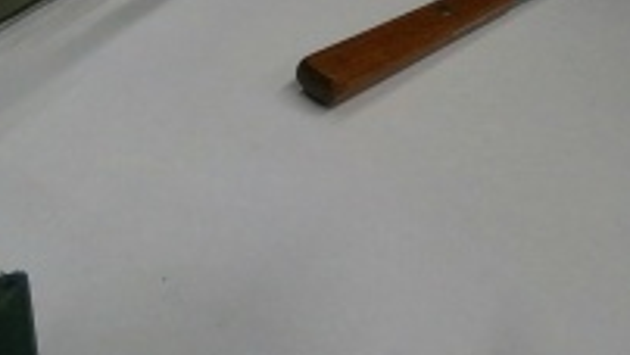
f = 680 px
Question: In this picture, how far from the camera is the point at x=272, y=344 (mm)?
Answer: ~148 mm

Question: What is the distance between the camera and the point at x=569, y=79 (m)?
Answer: ~0.24 m

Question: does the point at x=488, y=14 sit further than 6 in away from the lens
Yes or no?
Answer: yes

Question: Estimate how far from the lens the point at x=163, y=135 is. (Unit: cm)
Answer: ~19 cm

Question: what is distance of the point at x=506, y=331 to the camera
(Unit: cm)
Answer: ~16 cm

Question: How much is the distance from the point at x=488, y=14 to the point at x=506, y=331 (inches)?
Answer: ~5 in

